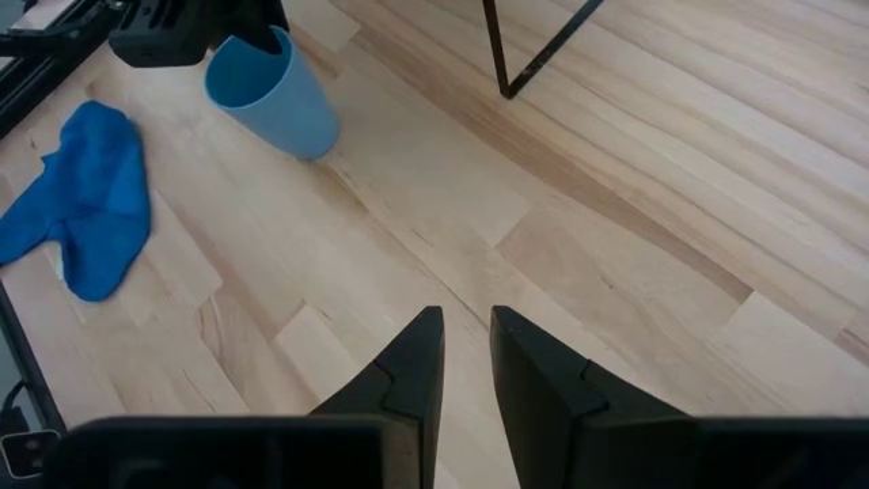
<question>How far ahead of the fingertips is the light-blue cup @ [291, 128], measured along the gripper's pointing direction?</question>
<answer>0.280 m</answer>
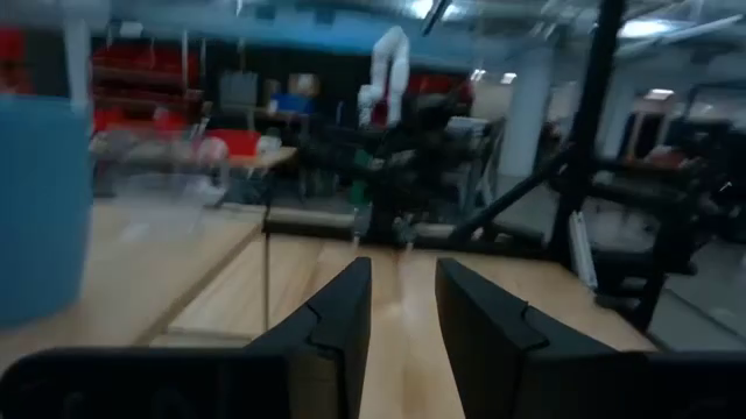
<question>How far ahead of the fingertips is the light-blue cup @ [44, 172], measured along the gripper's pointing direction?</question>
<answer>0.067 m</answer>
